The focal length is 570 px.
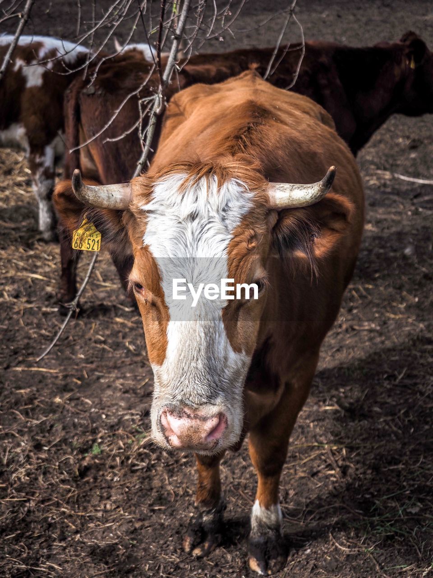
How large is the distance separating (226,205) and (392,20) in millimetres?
10534

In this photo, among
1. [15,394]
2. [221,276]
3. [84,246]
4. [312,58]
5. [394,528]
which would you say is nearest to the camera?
[221,276]

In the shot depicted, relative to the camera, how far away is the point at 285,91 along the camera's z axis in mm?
3816

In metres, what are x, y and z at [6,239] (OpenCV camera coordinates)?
(-2.21, -0.52, 6.03)

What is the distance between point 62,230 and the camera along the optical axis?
2664mm

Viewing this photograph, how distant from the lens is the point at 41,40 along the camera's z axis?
5641 mm

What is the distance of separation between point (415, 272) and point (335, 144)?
2398 millimetres

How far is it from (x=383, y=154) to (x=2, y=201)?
16.3 ft

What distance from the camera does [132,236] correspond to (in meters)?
2.21

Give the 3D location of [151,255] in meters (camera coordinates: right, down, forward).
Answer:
(-0.23, -0.12, 2.00)

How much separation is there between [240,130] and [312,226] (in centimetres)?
62

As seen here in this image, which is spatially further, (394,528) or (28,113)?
(28,113)

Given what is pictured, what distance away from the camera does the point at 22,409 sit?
3.83m

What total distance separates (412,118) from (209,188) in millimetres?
7601

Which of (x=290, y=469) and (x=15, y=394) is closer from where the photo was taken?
(x=290, y=469)

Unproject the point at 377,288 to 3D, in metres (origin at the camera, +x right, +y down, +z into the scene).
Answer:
(1.44, -0.01, 5.14)

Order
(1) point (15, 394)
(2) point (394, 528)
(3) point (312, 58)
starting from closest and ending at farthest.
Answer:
1. (2) point (394, 528)
2. (1) point (15, 394)
3. (3) point (312, 58)

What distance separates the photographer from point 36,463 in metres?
3.40

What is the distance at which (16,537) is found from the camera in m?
2.94

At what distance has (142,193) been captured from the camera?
84.4 inches

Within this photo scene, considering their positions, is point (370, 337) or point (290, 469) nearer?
point (290, 469)

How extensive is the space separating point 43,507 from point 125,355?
1489 mm

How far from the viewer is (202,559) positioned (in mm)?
2846
